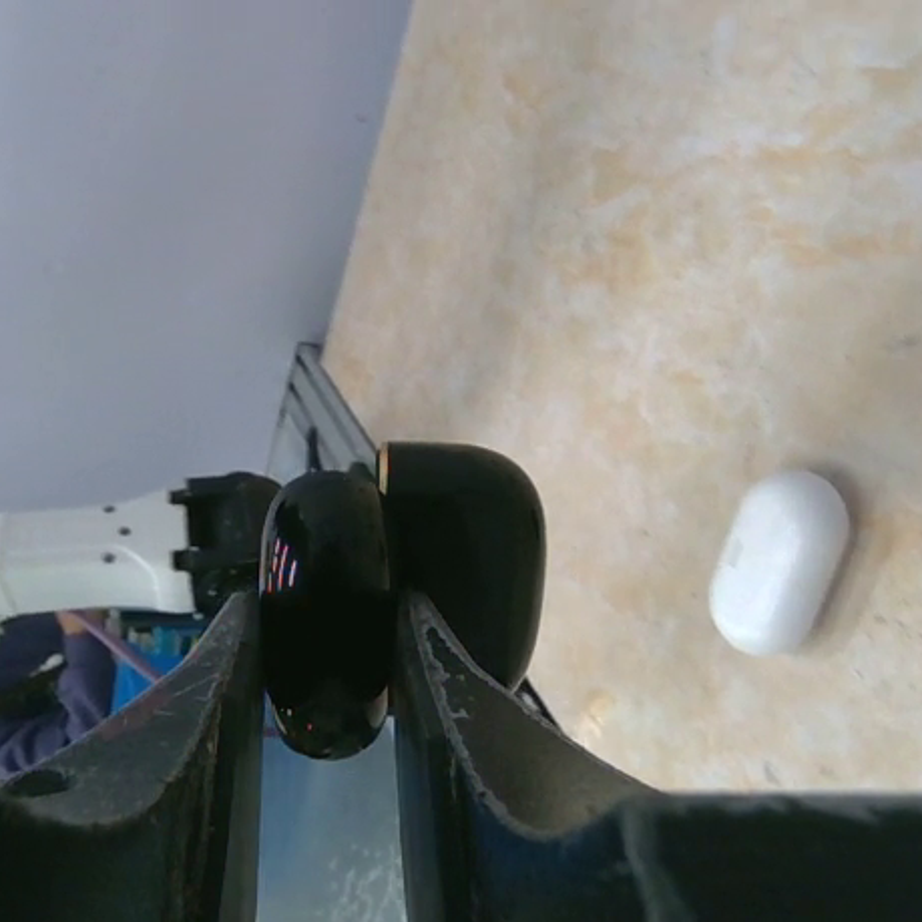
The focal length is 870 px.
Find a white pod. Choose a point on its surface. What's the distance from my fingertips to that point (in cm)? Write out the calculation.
Where the fingertips would meet: at (336, 608), depth ≈ 14.9 cm
White pod: at (788, 533), depth ≈ 28.8 cm
Ahead = object depth − fingertip depth = 28.8 − 14.9 = 13.9 cm
Right of the fingertips ≈ 14.7 cm
Down from the fingertips ≈ -0.5 cm
Straight-line distance = √(ahead² + right² + down²) = √(13.9² + 14.7² + (-0.5)²) = 20.2 cm
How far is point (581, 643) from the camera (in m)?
0.422
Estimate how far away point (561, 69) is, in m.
0.472
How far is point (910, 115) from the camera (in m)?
0.282
